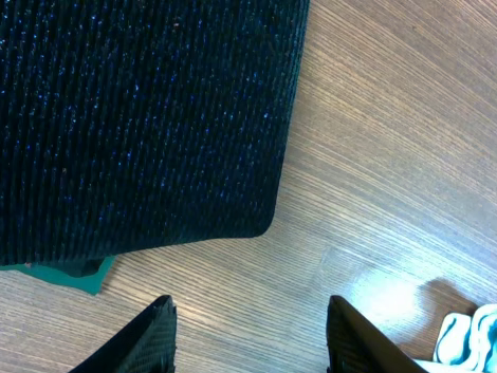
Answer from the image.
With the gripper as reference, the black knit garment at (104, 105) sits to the left.
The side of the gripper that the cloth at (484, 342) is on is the right.
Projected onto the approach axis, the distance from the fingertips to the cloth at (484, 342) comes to 16.0 centimetres.
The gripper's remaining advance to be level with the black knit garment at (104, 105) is 3.4 centimetres.
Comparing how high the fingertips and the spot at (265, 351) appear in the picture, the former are higher.
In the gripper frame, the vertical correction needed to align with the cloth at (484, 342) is 20.5 centimetres down.
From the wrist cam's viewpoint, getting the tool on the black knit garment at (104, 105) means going up.
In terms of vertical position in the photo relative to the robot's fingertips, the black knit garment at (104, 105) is further up.
